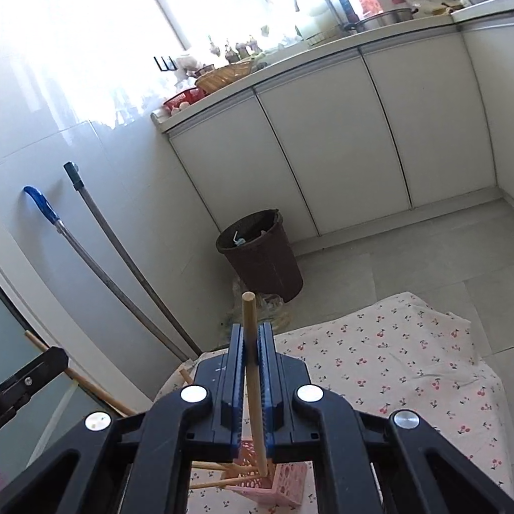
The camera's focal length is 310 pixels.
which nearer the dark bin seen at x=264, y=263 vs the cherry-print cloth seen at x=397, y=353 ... the cherry-print cloth
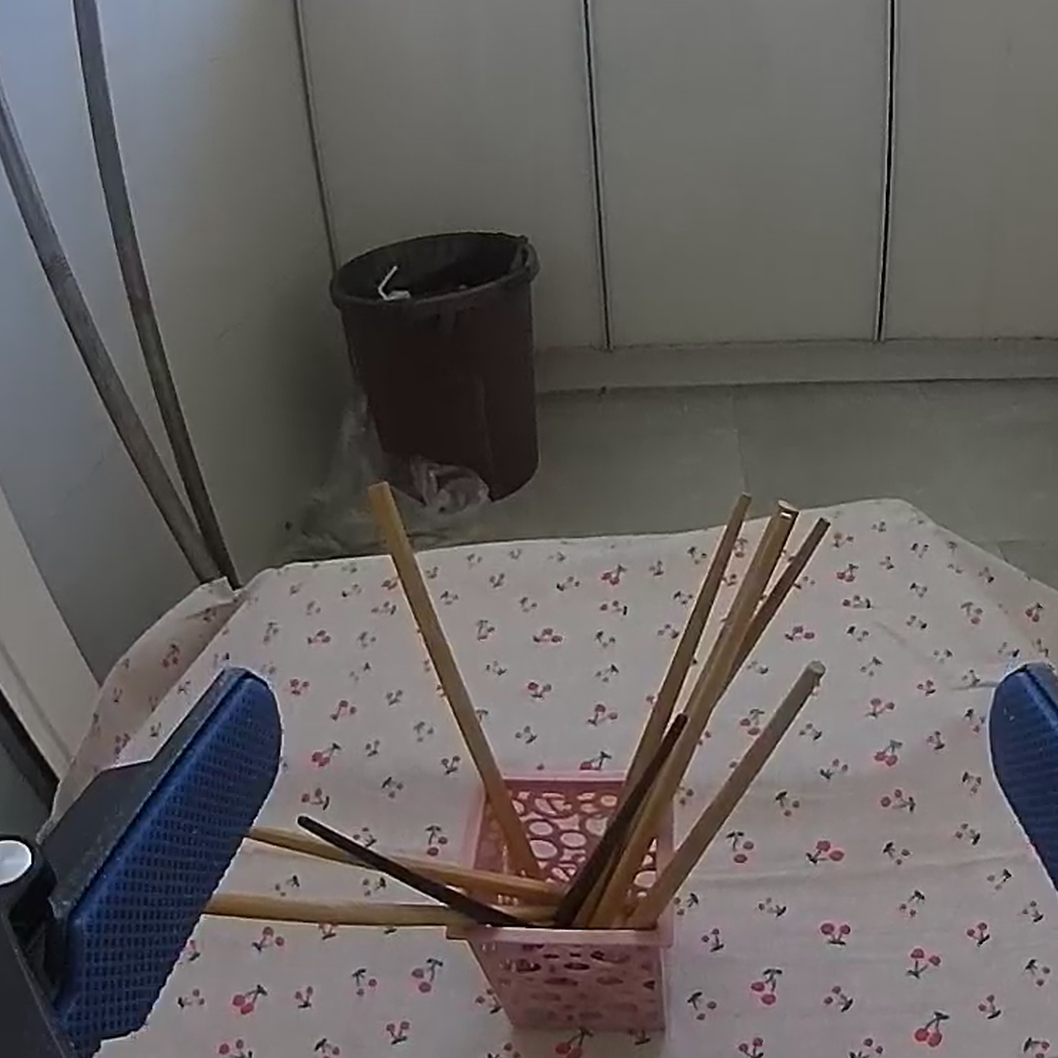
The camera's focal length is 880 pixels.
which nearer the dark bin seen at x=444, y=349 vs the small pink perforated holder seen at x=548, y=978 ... the small pink perforated holder
